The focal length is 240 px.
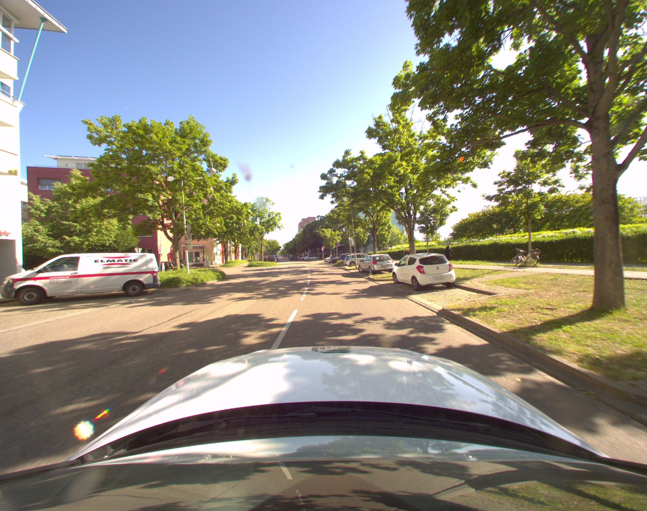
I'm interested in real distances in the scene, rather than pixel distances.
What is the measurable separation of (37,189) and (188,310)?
154 feet

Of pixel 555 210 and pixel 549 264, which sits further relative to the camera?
pixel 555 210

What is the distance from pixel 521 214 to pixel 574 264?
11.5 feet

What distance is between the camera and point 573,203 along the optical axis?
29.2 meters

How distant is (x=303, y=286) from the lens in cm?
1223

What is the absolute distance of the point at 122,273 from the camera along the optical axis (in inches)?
419

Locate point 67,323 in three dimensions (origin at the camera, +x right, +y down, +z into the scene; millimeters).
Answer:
(-6795, 1797, 6305)

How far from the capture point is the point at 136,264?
10994 mm

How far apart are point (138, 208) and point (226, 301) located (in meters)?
12.3

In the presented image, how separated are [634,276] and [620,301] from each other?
414 cm

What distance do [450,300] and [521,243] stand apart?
1474 cm

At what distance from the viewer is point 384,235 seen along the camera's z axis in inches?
1272

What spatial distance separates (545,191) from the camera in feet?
41.6

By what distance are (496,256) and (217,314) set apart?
833 inches

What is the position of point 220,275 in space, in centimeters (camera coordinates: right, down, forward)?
(-789, 157, 1772)

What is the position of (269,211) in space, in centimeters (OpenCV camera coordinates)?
(-896, -647, 3723)

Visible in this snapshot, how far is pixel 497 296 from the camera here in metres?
7.22

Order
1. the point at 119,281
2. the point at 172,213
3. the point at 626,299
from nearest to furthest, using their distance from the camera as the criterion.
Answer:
1. the point at 626,299
2. the point at 119,281
3. the point at 172,213

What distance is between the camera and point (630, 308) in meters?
4.84

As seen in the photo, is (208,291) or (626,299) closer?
(626,299)

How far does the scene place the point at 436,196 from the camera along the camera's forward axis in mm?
16595

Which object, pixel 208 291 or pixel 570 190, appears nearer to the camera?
pixel 208 291

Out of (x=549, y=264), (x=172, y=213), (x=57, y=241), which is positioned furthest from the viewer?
(x=57, y=241)
